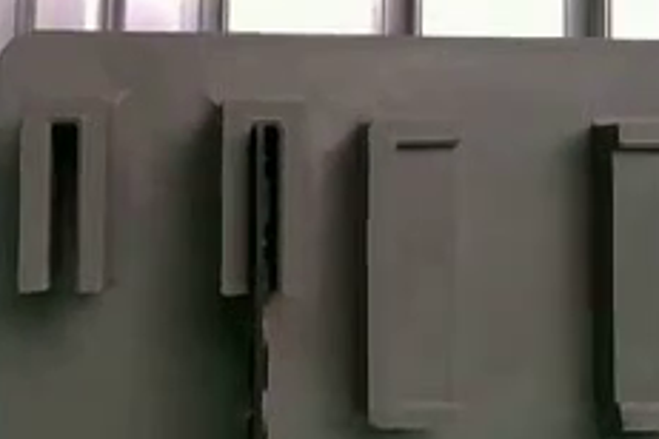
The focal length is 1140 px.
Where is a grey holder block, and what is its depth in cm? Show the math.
Pixel: (654, 269)
Opposite edges: (649, 120), (653, 431)
Span in the image = sqrt((653 - 649)**2 + (431 - 120)**2) = 311 px
Real span ~ 5.9 cm
Distance = focal length * real span / span in the image = 1140 * 5.9 / 311 = 21.6 cm
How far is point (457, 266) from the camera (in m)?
0.223
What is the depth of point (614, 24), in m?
0.234
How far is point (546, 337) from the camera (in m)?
0.223
